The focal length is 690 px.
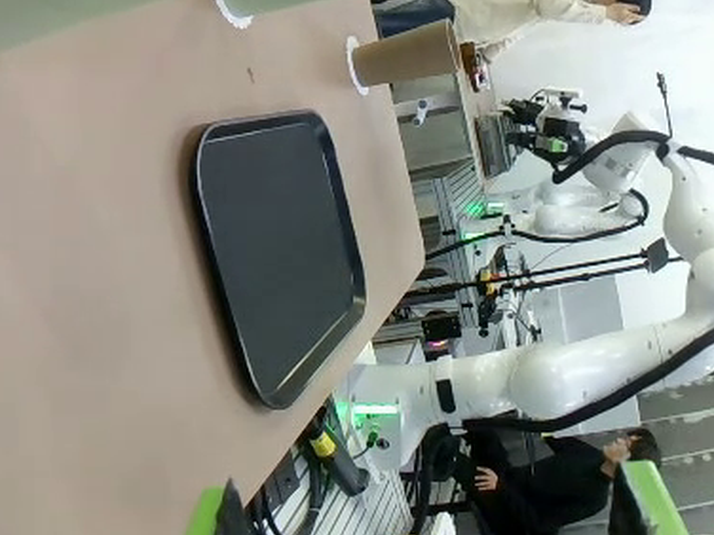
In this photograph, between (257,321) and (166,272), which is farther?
(257,321)

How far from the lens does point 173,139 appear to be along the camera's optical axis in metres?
0.552

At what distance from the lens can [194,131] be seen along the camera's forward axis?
590 millimetres

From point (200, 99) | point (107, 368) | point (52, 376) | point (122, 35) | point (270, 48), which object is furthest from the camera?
point (270, 48)

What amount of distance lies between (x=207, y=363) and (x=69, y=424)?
17.8 cm

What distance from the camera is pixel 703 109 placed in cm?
344.9

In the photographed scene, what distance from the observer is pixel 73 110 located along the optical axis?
16.62 inches

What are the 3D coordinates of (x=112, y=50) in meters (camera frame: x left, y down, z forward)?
(0.185, -0.160, 0.477)

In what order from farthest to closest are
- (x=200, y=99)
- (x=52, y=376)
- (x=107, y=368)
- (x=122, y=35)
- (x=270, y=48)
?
(x=270, y=48), (x=200, y=99), (x=122, y=35), (x=107, y=368), (x=52, y=376)

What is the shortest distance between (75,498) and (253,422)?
25.0cm

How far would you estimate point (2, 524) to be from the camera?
0.302 metres

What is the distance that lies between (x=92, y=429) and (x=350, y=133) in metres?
0.774

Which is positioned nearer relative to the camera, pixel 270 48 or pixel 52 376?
pixel 52 376

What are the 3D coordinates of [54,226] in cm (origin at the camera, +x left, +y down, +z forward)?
(18.4, -2.4, 39.1)

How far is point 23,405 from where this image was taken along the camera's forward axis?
339 mm

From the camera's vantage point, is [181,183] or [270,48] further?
[270,48]

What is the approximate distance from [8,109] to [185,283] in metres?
0.211

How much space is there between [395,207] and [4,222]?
39.24 inches

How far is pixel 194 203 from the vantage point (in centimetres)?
57.2

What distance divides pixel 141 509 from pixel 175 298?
0.164m

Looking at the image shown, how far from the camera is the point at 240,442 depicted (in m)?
0.564

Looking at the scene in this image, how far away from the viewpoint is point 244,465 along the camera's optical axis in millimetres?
562

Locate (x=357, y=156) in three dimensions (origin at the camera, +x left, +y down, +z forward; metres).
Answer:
(0.000, -0.180, 1.109)
